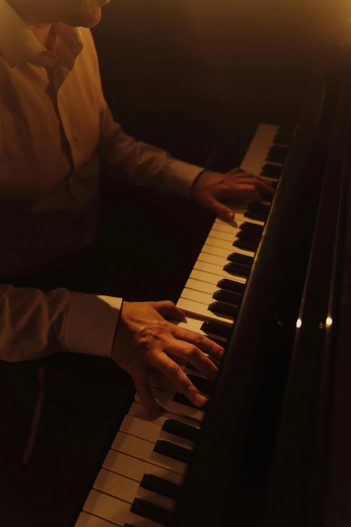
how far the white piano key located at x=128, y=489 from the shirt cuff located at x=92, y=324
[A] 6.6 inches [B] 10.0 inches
[B]
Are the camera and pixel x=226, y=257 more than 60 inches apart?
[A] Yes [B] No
[B]
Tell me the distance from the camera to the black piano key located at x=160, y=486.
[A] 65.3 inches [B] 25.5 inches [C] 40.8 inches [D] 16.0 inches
[B]
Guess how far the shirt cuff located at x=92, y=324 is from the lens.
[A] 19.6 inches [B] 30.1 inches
[B]
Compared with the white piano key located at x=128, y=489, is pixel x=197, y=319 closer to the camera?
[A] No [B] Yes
[A]
